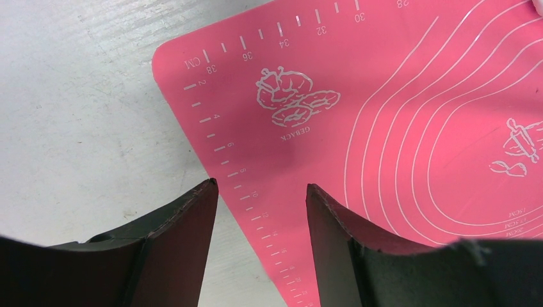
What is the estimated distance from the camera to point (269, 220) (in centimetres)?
19.0

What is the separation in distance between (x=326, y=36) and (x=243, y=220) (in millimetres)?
123

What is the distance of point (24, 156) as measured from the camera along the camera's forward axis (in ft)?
0.477

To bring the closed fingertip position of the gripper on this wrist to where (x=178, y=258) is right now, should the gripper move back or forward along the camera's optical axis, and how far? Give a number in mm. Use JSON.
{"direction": "back", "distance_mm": 58}

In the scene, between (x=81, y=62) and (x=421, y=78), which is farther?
(x=421, y=78)

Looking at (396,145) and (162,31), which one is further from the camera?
(396,145)

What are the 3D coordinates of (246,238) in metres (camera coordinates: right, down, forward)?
(-0.017, 0.058, 0.196)

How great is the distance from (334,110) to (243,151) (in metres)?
0.057

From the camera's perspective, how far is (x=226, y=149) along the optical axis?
16.0 centimetres

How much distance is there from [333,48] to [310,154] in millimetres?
61

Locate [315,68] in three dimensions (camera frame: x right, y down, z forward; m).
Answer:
(0.024, -0.046, 0.144)

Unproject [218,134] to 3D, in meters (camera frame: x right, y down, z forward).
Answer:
(-0.029, -0.013, 0.155)

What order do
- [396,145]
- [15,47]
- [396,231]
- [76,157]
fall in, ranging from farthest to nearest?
[396,231]
[396,145]
[76,157]
[15,47]

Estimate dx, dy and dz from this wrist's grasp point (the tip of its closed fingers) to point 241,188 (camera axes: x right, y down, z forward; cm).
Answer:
(-1.3, 0.3, 2.5)

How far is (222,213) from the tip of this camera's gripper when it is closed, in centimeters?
4.6

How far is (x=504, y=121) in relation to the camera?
6.94 inches

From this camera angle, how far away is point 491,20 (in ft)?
0.471

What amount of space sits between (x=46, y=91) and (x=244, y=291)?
7.45 inches

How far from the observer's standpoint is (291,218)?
0.630 ft

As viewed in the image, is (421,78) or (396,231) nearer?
(421,78)

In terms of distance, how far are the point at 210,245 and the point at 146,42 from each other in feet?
0.438

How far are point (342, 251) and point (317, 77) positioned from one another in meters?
0.099

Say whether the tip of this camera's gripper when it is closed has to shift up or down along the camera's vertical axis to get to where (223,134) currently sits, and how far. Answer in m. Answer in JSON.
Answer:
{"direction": "up", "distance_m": 0.029}

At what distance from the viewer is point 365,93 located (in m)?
0.155

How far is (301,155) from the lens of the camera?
0.169 meters

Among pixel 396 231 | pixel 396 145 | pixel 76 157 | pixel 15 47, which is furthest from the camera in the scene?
pixel 396 231

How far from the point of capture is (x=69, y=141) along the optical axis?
145mm
